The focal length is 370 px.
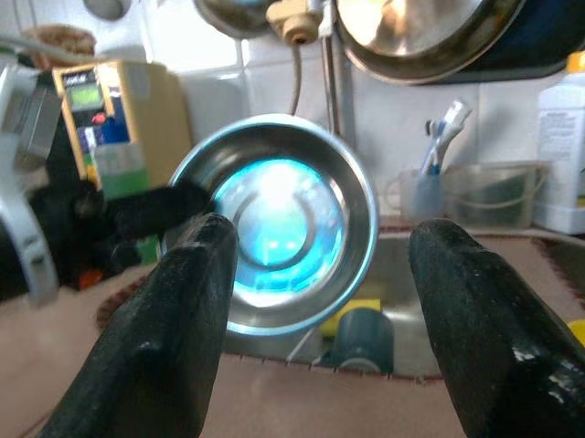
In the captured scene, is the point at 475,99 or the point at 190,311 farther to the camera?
the point at 475,99

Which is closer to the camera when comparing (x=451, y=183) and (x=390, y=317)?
(x=451, y=183)

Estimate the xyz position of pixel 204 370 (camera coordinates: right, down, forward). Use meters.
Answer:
(-0.016, 0.030, 0.069)

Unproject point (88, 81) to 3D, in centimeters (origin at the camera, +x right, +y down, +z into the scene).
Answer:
(-30.3, -19.7, 54.8)

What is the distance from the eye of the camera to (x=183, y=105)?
0.68 meters

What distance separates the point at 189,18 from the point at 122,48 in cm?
16.0

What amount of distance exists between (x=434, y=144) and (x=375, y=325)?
0.861ft

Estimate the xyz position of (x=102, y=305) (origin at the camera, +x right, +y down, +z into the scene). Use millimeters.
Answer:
(-212, 104, 413)

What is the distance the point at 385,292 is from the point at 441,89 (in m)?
0.33

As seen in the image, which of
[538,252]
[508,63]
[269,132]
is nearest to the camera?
[269,132]

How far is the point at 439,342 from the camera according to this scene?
0.08 metres

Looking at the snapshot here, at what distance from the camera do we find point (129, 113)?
0.54 meters

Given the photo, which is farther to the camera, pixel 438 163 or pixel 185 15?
pixel 185 15

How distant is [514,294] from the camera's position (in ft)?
0.21

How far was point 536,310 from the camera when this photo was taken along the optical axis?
0.06 meters

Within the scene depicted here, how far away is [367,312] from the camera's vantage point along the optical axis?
1.664ft

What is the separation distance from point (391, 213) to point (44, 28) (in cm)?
66.3

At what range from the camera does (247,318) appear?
0.782 feet

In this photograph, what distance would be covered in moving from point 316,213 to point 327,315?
69mm

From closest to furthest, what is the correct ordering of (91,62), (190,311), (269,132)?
(190,311), (269,132), (91,62)

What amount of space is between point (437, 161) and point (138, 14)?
60.1cm

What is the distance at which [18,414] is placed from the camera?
0.862ft

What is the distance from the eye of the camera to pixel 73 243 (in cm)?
18.4
